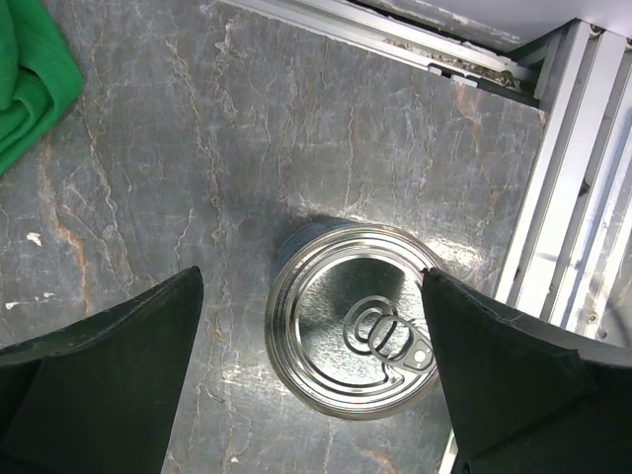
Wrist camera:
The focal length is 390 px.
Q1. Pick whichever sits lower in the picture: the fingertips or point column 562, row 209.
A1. The fingertips.

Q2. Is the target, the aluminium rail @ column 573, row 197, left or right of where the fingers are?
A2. right

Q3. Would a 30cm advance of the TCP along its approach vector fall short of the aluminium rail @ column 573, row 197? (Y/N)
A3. N.

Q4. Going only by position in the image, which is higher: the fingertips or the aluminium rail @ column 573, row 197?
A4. The aluminium rail @ column 573, row 197.

